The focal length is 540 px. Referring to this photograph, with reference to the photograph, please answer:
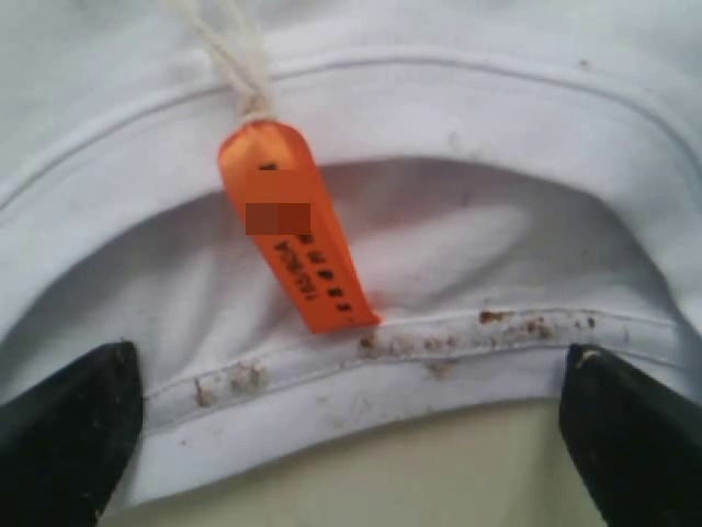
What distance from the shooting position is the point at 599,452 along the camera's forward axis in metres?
0.104

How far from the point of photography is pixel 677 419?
0.280 feet

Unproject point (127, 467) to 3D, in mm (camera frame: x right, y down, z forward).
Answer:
(-48, 50, 120)

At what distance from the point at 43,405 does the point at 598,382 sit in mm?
98

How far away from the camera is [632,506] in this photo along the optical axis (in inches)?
3.72

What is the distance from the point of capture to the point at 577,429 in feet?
0.371

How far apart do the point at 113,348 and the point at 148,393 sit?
22 mm

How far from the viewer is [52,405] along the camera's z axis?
8.8cm

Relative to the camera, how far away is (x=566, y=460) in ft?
0.420

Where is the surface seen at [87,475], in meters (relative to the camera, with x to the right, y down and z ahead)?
(-0.047, 0.043, 0.098)

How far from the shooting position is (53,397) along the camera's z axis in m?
0.090

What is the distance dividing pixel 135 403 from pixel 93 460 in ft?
0.057

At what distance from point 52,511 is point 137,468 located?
0.114ft

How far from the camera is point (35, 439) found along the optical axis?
0.083m
